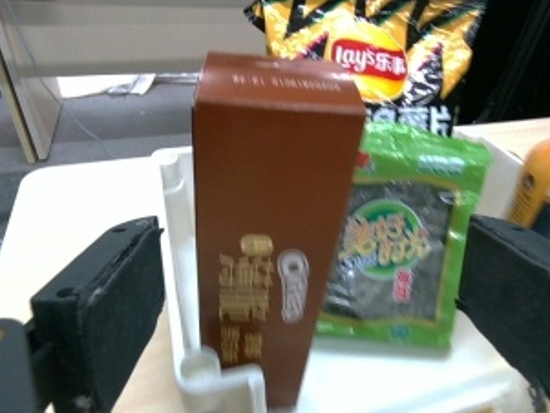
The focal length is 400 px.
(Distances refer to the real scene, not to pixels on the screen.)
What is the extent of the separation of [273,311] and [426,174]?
13.3 cm

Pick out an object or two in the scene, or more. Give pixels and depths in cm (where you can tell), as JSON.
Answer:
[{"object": "chips bag", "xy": [370, 44], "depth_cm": 25.8}, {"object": "green snack packet", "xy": [397, 254], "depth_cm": 25.2}, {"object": "white tray", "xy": [172, 185]}]

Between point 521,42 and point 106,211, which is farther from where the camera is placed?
point 521,42

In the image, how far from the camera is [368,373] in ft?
0.827

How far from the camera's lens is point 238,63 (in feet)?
0.440

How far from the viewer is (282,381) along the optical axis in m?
0.204

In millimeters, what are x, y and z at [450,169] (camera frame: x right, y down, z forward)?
(106, -23, 237)

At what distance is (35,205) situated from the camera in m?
0.359

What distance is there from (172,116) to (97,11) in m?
0.658

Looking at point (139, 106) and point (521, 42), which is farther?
point (139, 106)

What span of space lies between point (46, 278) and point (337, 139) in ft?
0.871

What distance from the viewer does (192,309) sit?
27.8cm

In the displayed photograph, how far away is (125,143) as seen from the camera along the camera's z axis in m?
1.680

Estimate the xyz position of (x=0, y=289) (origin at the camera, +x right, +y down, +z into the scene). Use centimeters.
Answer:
(-19.6, 5.9, 28.4)

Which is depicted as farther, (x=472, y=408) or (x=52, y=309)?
(x=472, y=408)

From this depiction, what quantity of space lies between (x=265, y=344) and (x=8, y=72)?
4.904ft

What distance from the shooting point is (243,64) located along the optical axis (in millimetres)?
133

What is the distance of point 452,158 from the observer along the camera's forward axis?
237 mm
